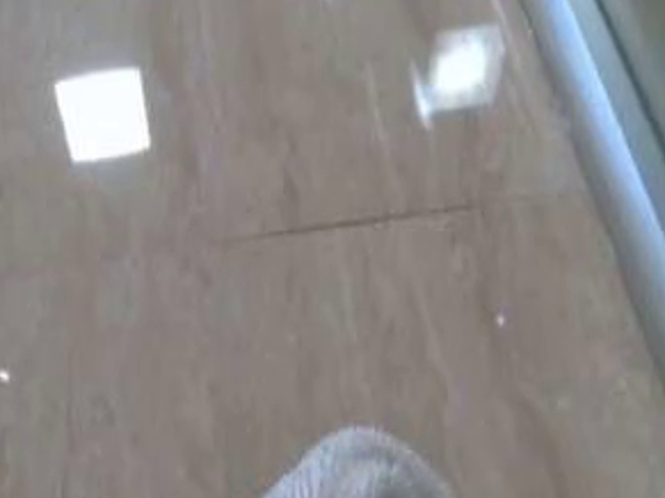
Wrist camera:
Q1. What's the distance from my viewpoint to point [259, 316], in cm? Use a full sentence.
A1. In camera coordinates, point [259, 316] has a depth of 46.0 cm.

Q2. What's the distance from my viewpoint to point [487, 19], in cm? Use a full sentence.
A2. In camera coordinates, point [487, 19] has a depth of 60.9 cm.

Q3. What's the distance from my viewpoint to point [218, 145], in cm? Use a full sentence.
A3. In camera coordinates, point [218, 145] has a depth of 52.6 cm.

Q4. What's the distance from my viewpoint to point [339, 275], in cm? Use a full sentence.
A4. In camera coordinates, point [339, 275] has a depth of 48.0 cm.

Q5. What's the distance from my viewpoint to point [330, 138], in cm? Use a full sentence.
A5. In camera coordinates, point [330, 138] has a depth of 53.7 cm.

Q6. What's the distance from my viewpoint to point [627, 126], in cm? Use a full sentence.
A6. In camera coordinates, point [627, 126] has a depth of 51.2 cm.

